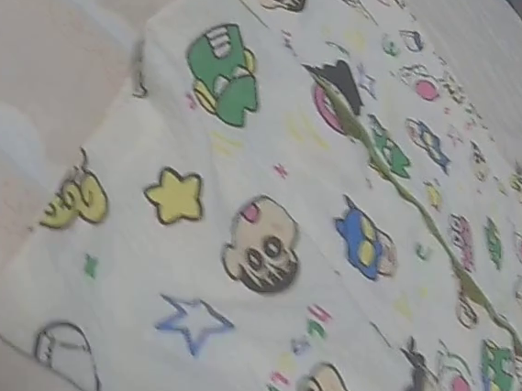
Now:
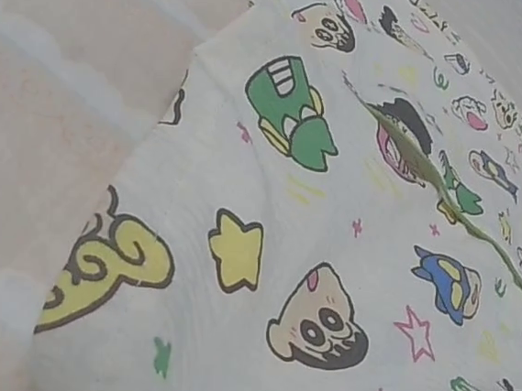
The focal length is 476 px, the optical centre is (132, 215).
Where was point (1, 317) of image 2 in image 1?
out of view
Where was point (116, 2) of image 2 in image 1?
out of view
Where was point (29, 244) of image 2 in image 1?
out of view
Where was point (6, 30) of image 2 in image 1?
out of view
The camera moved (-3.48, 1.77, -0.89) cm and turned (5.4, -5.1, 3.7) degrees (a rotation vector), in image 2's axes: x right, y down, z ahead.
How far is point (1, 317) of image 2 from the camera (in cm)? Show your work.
Match in image 1: out of view, so can't triangulate
Estimated depth ≈ 12.4 cm
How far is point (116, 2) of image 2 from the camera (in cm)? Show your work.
Match in image 1: out of view, so can't triangulate
Estimated depth ≈ 19.7 cm
